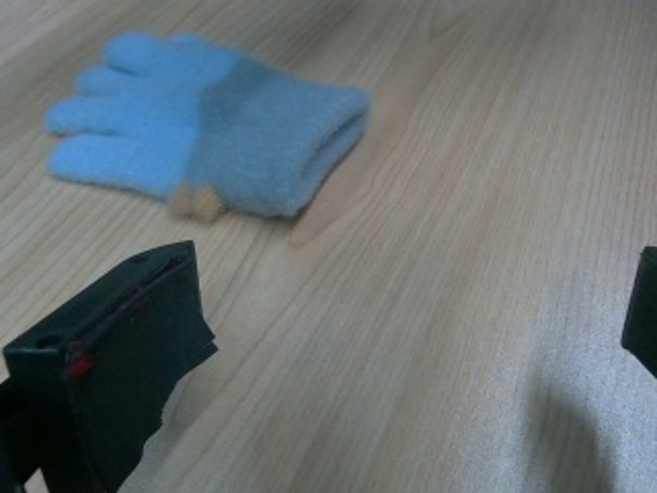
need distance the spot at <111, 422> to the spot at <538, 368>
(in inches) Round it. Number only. 4
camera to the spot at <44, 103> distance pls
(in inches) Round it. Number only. 8
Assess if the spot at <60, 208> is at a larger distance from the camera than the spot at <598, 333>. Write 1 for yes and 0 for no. 1
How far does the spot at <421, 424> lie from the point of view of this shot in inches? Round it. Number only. 4
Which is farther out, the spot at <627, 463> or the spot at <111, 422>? spot at <627, 463>
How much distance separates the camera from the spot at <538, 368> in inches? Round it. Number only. 4
